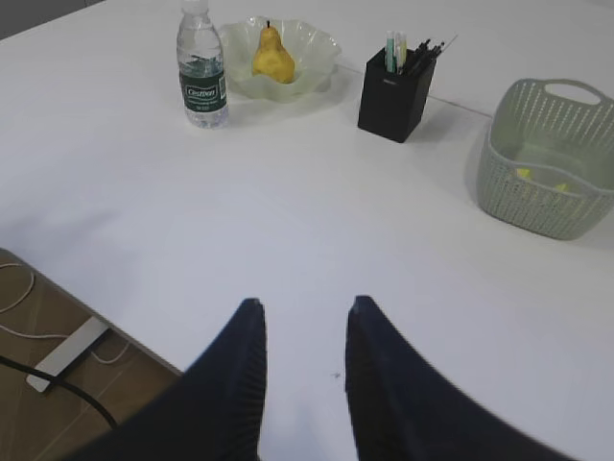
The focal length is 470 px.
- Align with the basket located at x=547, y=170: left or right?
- right
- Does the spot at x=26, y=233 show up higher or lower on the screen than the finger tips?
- higher
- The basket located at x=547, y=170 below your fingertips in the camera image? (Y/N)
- N
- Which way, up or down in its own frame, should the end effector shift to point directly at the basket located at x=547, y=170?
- down
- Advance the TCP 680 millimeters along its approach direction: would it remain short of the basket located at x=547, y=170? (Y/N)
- N
